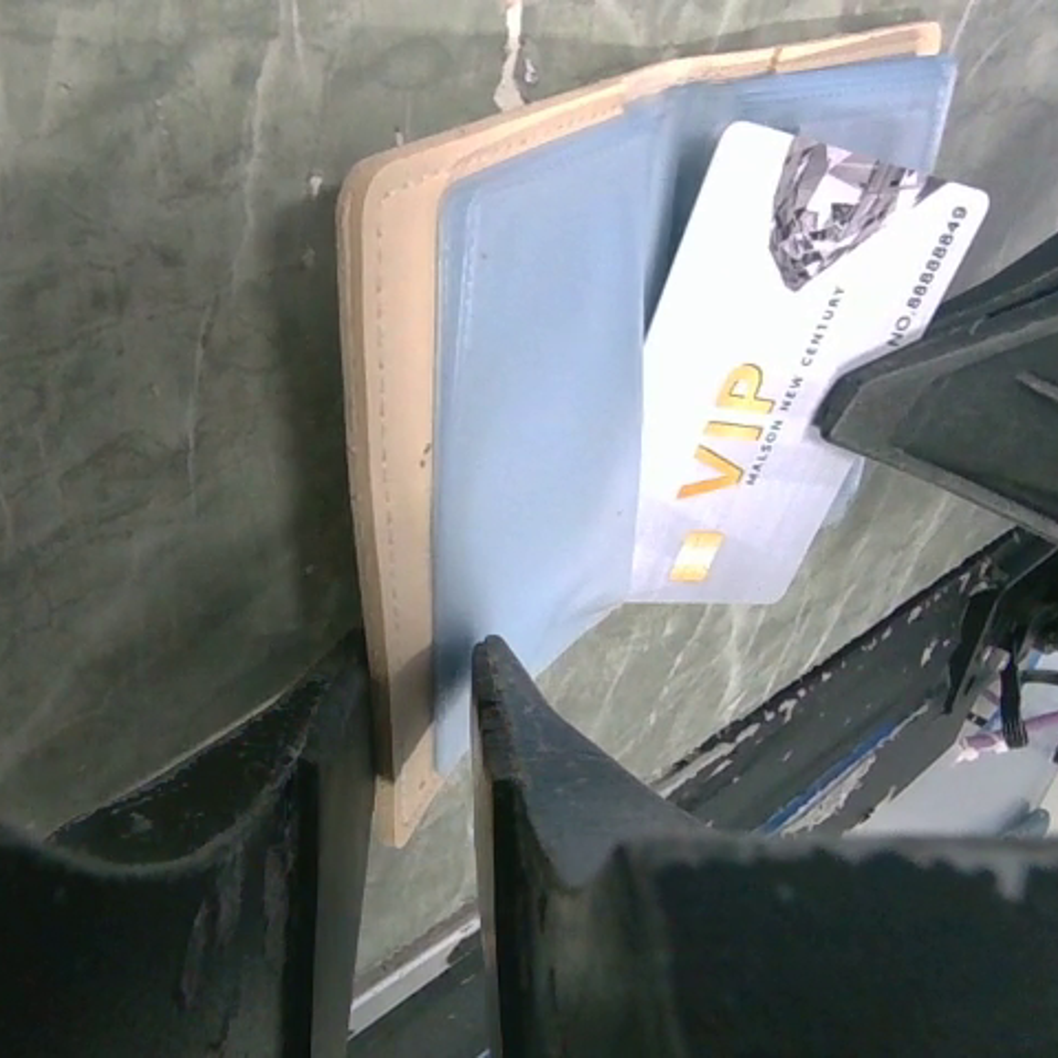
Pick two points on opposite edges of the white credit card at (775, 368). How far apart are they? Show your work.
Physical span ≈ 8.9 cm
Endpoints: (682, 601), (860, 157)
Apparent span = √((860 - 682)² + (601 - 157)²) = 478 px
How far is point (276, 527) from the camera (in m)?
0.135
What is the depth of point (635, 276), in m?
0.154
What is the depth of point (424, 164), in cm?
10.9
